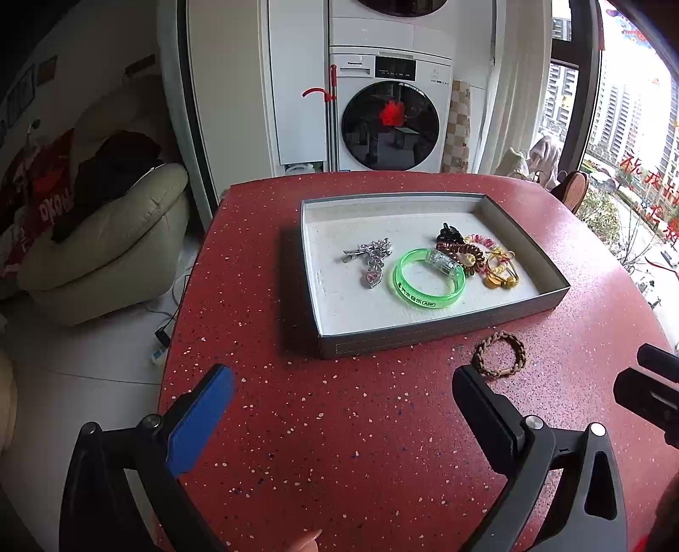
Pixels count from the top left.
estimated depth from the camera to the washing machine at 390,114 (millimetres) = 1028
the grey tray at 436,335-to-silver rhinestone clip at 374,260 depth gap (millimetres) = 64
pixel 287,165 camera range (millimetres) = 1227
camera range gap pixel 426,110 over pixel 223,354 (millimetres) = 797
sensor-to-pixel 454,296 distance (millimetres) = 237
